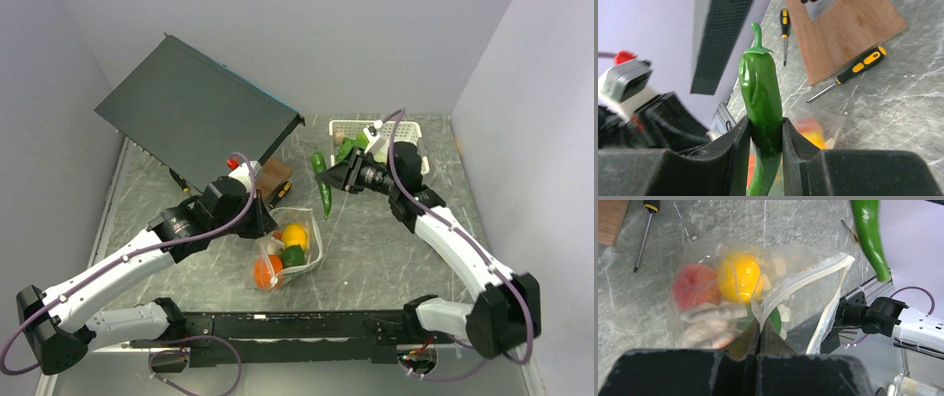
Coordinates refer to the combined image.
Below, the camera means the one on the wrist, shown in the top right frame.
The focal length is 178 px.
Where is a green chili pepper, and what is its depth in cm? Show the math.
Pixel: (761, 93)
Edges: (746, 110), (781, 107)
Size in the image = √((781 − 746)² + (110 − 107)²) = 35 px
Actual size ≈ 2.5 cm
Distance = focal length × actual size ÷ size in the image = 178 × 2.5 ÷ 35 = 12.7 cm
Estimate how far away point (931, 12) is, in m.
0.29
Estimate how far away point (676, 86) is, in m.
0.71
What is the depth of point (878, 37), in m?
0.34
